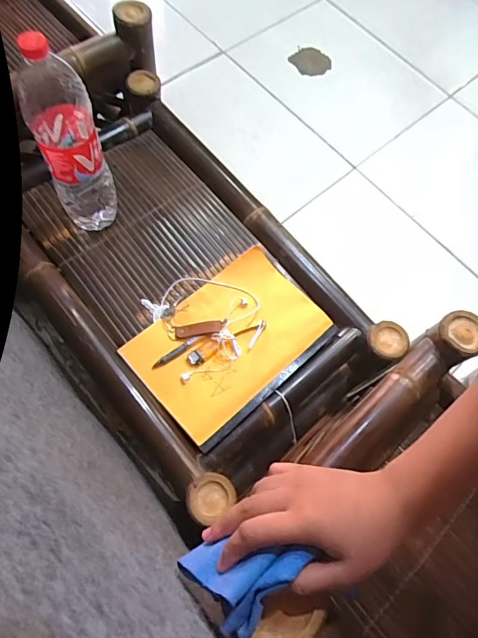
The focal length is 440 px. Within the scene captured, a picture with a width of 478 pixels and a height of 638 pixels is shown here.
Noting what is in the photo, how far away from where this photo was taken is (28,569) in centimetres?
13.6

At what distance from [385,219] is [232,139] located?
0.535 metres

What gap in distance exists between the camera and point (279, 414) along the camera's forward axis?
0.692m

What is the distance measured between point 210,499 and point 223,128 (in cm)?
113.5

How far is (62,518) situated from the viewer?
0.190m

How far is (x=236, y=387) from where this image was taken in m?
0.681

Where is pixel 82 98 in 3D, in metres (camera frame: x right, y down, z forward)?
(-0.202, -0.284, 0.572)

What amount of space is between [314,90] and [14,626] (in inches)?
70.58

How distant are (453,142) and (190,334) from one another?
1.218 m

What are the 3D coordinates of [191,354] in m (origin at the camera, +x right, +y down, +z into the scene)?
(-0.074, 0.054, 0.684)

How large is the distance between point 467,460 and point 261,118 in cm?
126.9

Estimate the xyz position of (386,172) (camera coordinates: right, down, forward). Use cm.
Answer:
(47.7, -47.3, 142.9)

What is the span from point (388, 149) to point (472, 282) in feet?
1.649

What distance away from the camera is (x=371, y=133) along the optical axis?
1.755 meters

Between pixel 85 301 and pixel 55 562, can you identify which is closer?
pixel 55 562

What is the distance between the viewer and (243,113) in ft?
4.474

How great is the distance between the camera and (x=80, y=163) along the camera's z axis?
1.995 ft

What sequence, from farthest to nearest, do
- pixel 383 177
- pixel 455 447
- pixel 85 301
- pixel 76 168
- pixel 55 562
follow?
1. pixel 383 177
2. pixel 85 301
3. pixel 76 168
4. pixel 455 447
5. pixel 55 562

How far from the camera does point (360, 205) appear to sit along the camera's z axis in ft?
4.121

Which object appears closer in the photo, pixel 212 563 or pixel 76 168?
pixel 212 563

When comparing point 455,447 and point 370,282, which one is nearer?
point 455,447

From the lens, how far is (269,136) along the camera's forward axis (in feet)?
4.520

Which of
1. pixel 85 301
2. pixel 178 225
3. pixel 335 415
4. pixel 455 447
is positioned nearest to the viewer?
pixel 455 447
